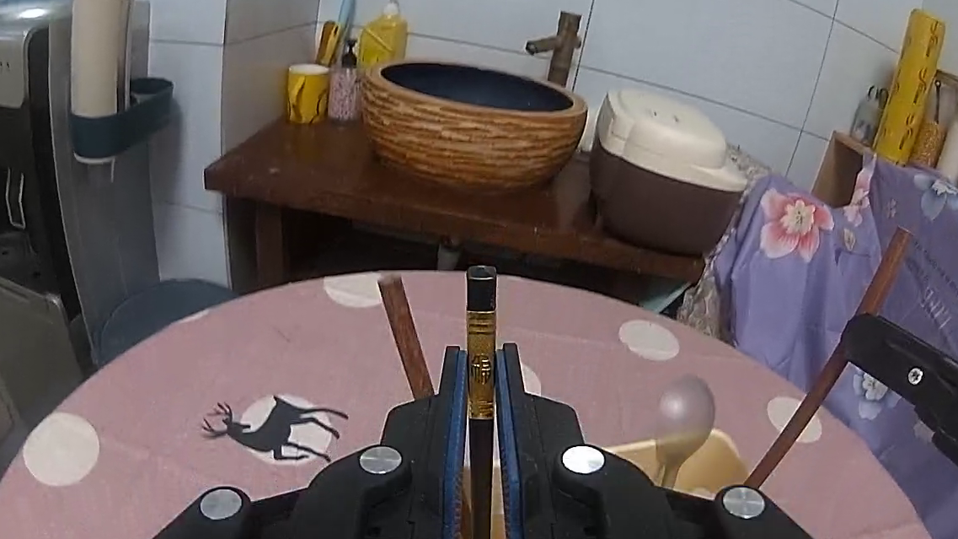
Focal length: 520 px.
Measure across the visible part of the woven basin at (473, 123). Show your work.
True size ≈ 35.2 cm
Edges: (360, 111), (576, 144)
Apparent size = √((576 - 360)² + (144 - 111)²) = 219 px
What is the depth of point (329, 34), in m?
1.026
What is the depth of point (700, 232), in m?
0.723
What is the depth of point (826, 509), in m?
0.341
